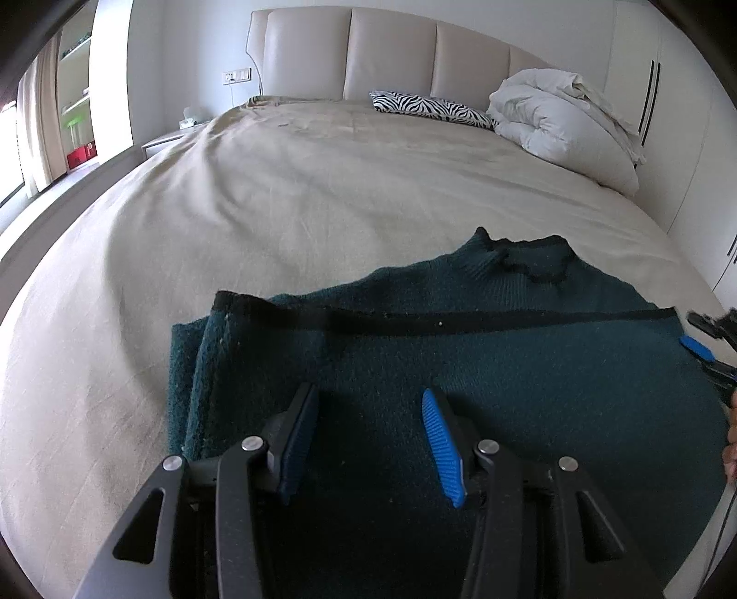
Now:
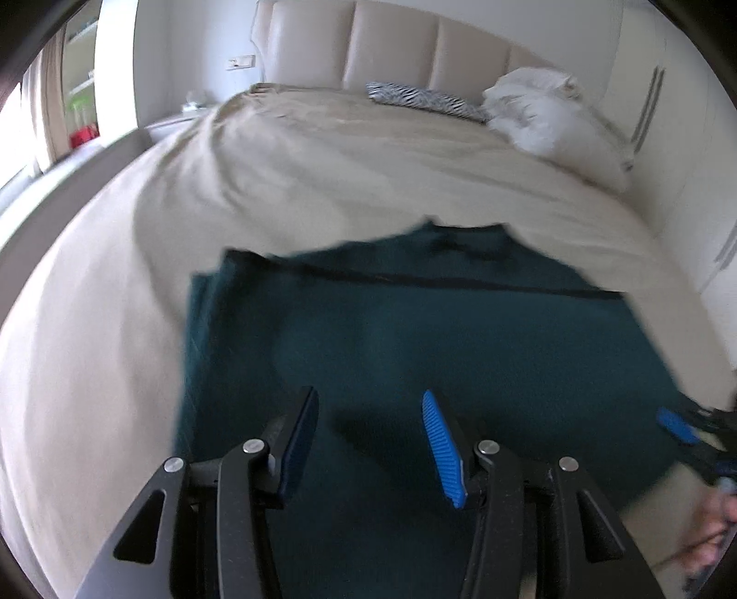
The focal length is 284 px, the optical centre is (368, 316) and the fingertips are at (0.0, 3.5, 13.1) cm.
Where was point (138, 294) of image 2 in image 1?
[106, 342]
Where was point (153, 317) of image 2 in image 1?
[123, 375]
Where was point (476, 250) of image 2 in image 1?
[535, 269]
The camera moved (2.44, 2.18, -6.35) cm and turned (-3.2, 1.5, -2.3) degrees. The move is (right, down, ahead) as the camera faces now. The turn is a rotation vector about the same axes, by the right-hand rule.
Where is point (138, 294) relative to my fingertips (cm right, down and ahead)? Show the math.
Match in image 1: (106, 342)
Lens distortion: too large to triangulate
Depth ≈ 17.8 cm
Right of the camera ≈ -19.0 cm
Down from the camera ≈ -1.8 cm
Offset = (right, down, depth) - fingertips = (-19.0, -1.8, 17.8) - (0.0, 3.5, 13.1) = (-19.0, -5.3, 4.7) cm
Would the fingertips close on that exact spot? no
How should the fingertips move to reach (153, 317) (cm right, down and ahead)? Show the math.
Match in image 1: (123, 375)
Lens distortion: too large to triangulate
Depth ≈ 16.9 cm
Right of the camera ≈ -16.2 cm
Down from the camera ≈ 0.1 cm
Offset = (right, down, depth) - fingertips = (-16.2, 0.1, 16.9) - (0.0, 3.5, 13.1) = (-16.2, -3.4, 3.8) cm
Would the fingertips close on that exact spot? no
